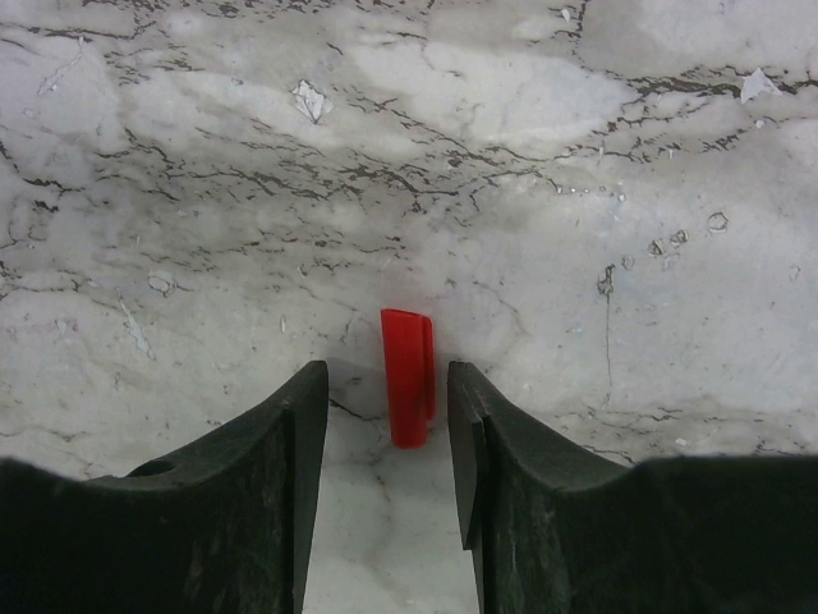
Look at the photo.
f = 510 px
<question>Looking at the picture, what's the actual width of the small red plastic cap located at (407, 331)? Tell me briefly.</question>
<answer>roughly 1.4 centimetres</answer>
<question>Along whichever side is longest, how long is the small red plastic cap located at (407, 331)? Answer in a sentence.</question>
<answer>It's 4.2 centimetres long.</answer>
